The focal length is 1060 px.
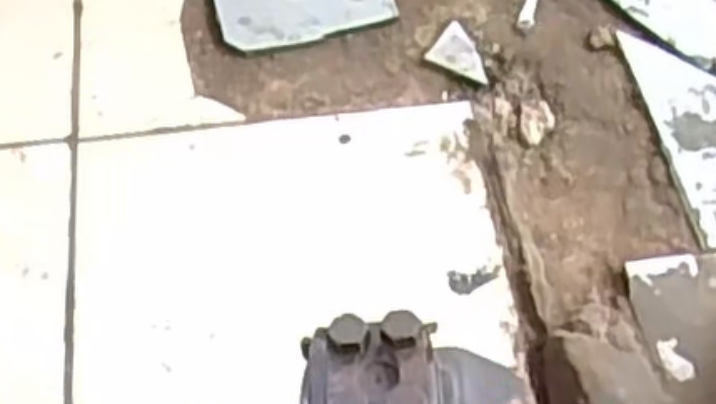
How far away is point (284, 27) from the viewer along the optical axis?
1.11 meters

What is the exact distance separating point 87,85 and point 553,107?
47.1cm

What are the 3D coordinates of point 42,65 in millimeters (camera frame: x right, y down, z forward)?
(-329, -142, 1085)

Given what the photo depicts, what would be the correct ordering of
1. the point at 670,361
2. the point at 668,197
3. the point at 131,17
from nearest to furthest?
the point at 670,361 < the point at 668,197 < the point at 131,17

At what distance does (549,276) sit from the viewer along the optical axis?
37.70 inches

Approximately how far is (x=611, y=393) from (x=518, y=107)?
316 millimetres

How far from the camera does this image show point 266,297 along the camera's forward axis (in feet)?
3.12

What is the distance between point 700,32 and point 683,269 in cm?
28.2

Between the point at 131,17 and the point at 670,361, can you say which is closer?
the point at 670,361

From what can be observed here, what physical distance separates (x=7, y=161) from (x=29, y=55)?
13.2 centimetres

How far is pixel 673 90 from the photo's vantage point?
1057mm

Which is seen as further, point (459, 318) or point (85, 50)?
point (85, 50)

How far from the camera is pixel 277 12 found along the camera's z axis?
43.88 inches

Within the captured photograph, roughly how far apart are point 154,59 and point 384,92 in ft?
0.80

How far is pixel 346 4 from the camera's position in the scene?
1.12 metres

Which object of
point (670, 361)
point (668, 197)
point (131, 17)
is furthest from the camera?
point (131, 17)

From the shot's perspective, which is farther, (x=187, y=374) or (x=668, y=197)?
(x=668, y=197)

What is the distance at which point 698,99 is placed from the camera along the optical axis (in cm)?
104.9

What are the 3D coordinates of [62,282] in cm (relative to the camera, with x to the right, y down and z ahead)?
(-27.0, 7.4, 95.5)

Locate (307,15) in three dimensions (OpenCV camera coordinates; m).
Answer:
(-0.053, -0.196, 1.114)

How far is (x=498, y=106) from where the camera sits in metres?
1.06

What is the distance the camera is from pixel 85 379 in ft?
2.96

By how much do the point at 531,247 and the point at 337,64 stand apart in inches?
11.06
